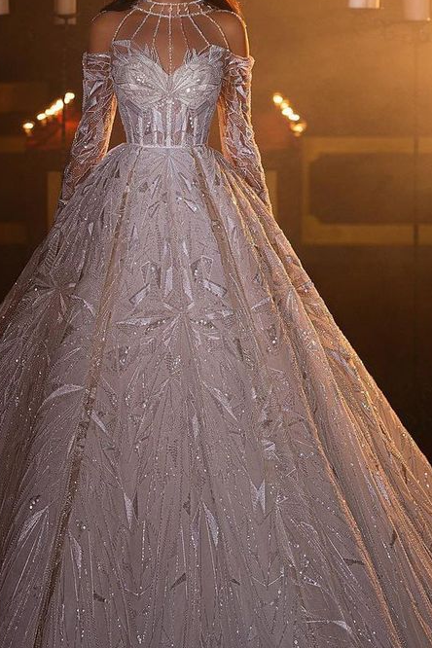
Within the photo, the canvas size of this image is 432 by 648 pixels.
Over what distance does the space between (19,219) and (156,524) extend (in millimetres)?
5053

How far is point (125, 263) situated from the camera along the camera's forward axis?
95.2 inches

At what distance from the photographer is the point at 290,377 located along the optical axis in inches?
93.8

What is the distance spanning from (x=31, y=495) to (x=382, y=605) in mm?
673

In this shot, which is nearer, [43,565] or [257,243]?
[43,565]

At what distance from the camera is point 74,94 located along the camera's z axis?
6712 millimetres

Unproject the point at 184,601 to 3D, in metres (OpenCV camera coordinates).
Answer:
(-0.06, 0.49, 2.15)

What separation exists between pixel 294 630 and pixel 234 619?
0.35ft

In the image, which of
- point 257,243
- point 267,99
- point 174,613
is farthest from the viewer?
point 267,99

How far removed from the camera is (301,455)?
90.5 inches

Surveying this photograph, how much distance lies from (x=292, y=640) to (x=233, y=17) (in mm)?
1361

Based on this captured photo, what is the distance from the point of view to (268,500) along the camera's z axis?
2.23 m

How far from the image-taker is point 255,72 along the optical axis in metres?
7.05

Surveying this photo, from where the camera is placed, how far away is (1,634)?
2108mm

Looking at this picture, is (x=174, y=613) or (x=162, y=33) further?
(x=162, y=33)

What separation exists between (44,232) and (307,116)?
1.74 metres

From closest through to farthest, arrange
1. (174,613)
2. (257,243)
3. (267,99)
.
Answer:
(174,613), (257,243), (267,99)

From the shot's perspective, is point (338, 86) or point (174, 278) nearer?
point (174, 278)

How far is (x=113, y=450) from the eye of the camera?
2243 millimetres

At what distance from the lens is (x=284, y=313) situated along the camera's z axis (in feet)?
8.15

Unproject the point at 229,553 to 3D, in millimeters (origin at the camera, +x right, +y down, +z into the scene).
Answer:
(23, 413, 2181)

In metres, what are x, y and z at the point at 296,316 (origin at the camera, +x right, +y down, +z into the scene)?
(0.17, -0.02, 2.48)

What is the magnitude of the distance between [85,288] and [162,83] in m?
0.52
